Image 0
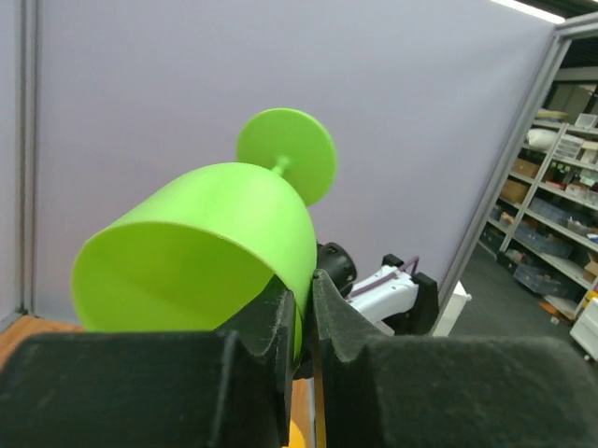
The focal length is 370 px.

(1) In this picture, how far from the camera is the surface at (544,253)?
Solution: ~4.56 meters.
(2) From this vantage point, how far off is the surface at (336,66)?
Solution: ~0.74 meters.
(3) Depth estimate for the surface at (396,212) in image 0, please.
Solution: ~0.87 meters.
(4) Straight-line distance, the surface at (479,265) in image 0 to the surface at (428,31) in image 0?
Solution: ~4.92 meters.
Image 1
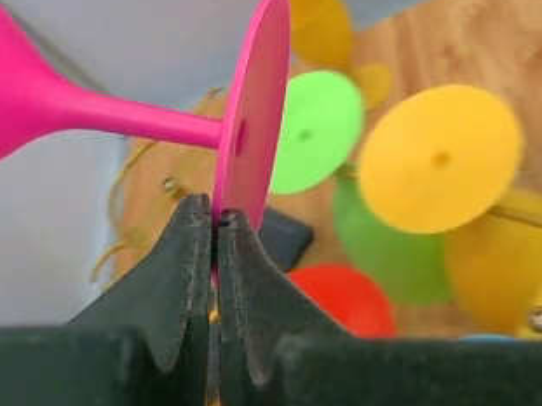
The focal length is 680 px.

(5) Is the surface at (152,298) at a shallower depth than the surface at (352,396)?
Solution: No.
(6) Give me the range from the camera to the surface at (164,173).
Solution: ~0.97 meters.
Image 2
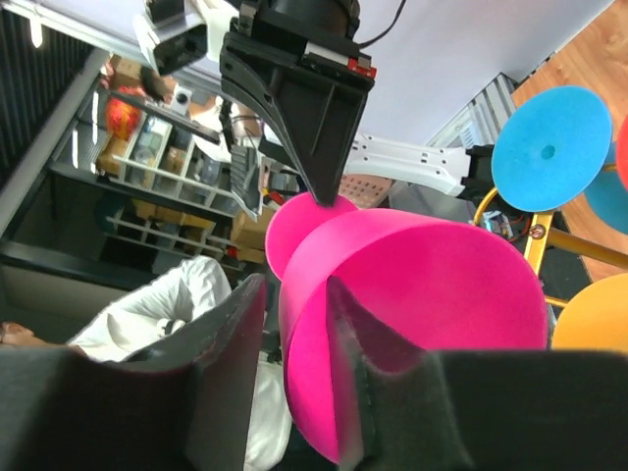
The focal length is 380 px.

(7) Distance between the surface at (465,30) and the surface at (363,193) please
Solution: ~0.44 meters.
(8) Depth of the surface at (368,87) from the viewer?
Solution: ~0.26 meters.
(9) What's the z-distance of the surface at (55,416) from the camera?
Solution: ~0.03 meters.
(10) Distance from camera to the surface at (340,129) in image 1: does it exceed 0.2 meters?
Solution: Yes.
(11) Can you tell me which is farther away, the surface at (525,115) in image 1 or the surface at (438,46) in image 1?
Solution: The surface at (438,46) in image 1.
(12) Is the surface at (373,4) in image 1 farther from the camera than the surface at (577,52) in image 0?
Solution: No.
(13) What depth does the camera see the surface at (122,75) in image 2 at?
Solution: ~4.19 meters.
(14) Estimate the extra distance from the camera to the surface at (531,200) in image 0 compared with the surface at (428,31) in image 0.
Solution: ~4.29 meters.
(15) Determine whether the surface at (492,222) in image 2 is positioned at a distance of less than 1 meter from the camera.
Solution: Yes.
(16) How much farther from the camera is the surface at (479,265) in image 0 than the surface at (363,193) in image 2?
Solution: 4.02 meters.
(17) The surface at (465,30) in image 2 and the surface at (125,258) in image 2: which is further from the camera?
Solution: The surface at (125,258) in image 2.
